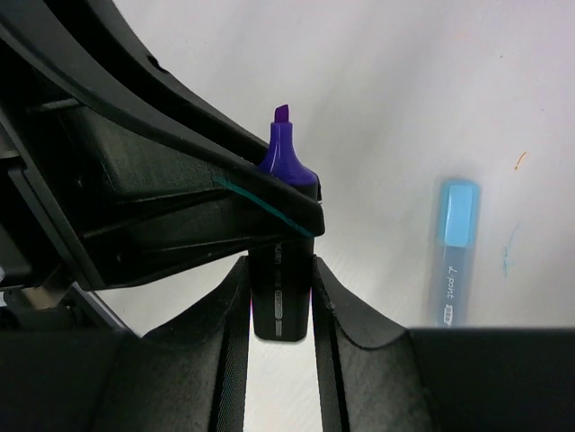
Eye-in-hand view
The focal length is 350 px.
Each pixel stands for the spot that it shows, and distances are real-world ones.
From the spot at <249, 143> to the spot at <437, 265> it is 177 millimeters.
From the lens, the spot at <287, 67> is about 307 millimeters away.
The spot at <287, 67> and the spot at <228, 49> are 66 millimeters apart.
